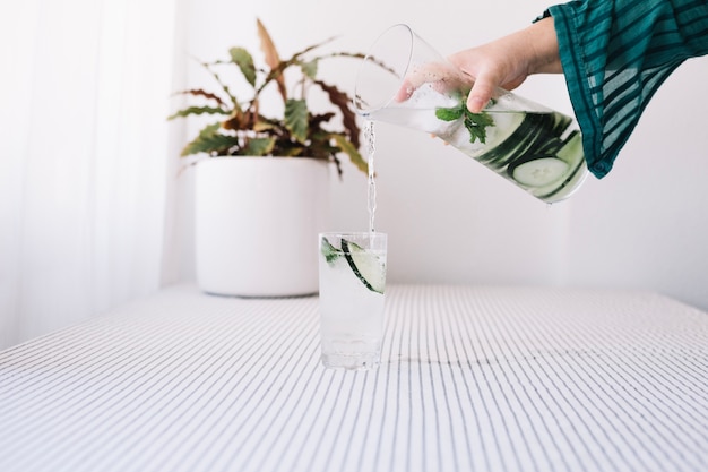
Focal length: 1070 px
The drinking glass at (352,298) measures 5.9 cm across.
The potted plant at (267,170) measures 27.3 cm across.
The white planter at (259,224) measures 18.5 cm across.
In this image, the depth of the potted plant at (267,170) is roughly 157.3 cm.
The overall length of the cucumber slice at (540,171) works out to 5.6 cm.
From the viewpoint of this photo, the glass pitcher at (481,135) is 100.1 cm away.
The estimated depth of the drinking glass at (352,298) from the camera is 98.4 cm.
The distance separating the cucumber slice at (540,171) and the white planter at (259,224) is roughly 62.3 cm.
